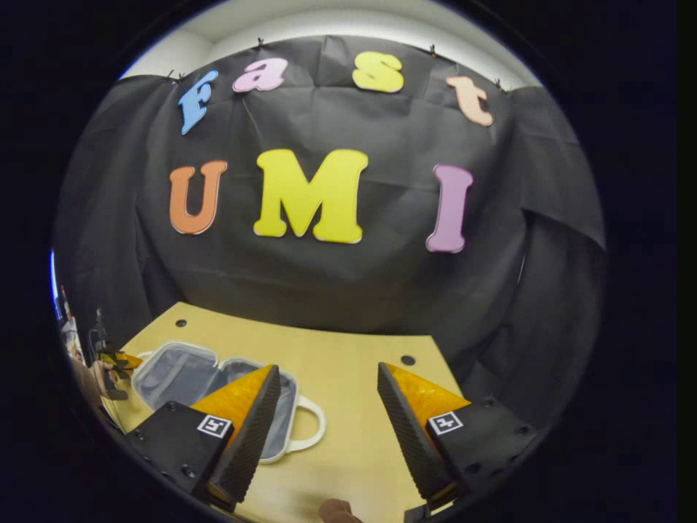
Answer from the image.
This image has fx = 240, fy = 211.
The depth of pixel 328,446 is 36.0 centimeters.
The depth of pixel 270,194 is 75.2 centimeters.
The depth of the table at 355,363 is 68.3 centimeters.
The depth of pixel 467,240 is 80.4 centimeters.
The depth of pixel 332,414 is 46.7 centimeters.
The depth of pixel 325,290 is 83.3 centimeters.
